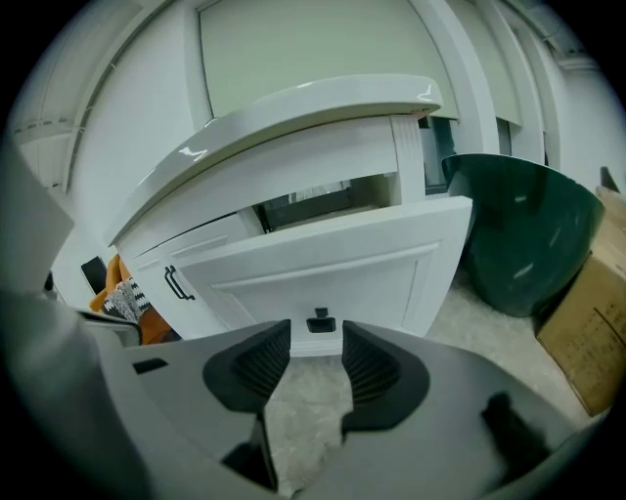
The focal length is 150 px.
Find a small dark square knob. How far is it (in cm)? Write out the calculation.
Location: (321, 320)
Opposite edges: (306, 320), (335, 320)
Size in the image = 335 − 306 = 29 px
True size ≈ 3.1 cm
Distance = focal length × true size / size in the image = 150 × 3.1 / 29 = 16.0 cm
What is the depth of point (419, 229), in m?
0.096
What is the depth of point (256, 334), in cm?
8.0
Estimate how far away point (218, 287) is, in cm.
13.7
